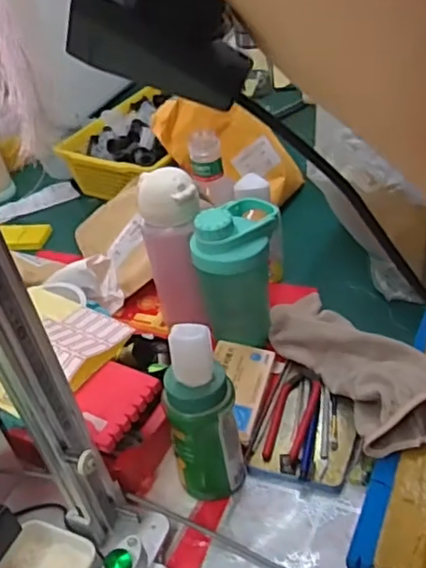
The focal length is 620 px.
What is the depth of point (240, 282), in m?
0.674
